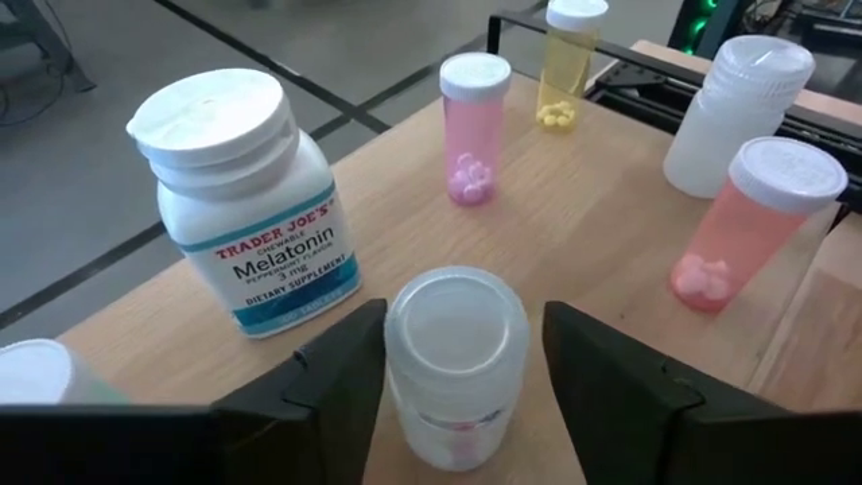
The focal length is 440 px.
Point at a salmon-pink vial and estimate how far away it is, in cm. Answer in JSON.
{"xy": [746, 222], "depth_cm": 12.9}
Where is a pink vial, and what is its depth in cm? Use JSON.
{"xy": [474, 128], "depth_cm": 17.6}
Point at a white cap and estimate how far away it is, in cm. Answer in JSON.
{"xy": [455, 344], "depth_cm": 9.7}
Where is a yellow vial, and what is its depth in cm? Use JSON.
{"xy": [571, 59], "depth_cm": 20.9}
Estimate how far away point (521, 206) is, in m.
0.199
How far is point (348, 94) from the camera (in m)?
2.086
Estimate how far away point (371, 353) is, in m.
0.084
